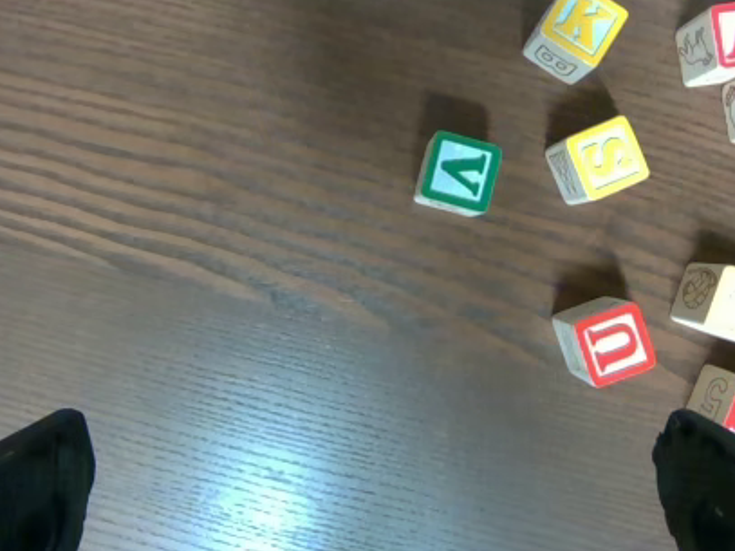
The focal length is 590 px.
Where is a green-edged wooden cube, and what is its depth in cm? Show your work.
Position in the image: (463, 161)
Edges: (449, 209), (467, 137)
Apparent size = sqrt((467 - 449)^2 + (209 - 137)^2) = 74 px
Actual size: about 3.2 cm
Distance = focal length * actual size / apparent size = 590 * 3.2 / 74 = 25.5 cm
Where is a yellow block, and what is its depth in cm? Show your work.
Position in the image: (584, 22)
Edges: (555, 5), (613, 41)
Apparent size = sqrt((613 - 555)^2 + (41 - 5)^2) = 68 px
Actual size: about 3.1 cm
Distance = focal length * actual size / apparent size = 590 * 3.1 / 68 = 26.9 cm
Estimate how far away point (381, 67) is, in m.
0.29
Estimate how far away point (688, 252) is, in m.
0.29
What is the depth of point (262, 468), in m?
0.28
